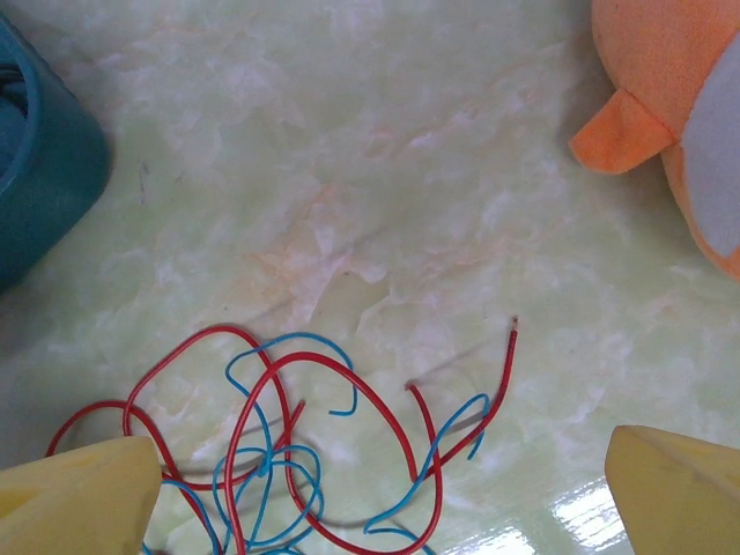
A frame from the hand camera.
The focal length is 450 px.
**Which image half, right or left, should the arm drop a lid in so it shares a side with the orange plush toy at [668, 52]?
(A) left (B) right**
B

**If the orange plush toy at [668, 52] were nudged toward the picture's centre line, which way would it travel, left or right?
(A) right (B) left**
B

